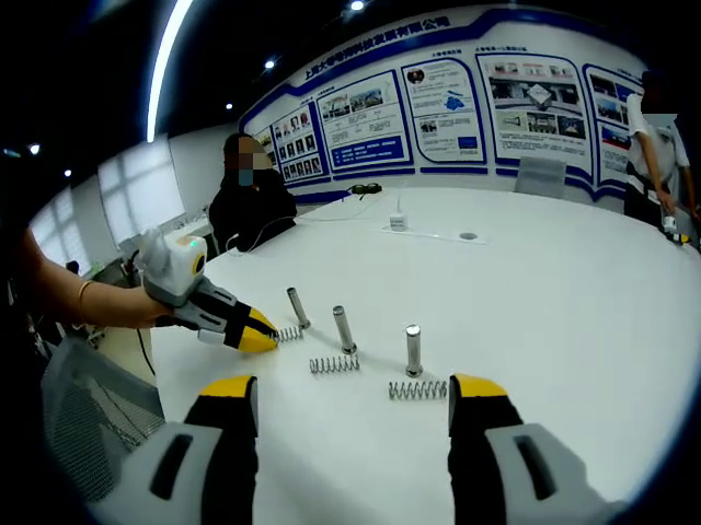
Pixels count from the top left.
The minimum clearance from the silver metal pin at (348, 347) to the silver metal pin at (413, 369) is 6 cm.
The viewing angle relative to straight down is 65 degrees.
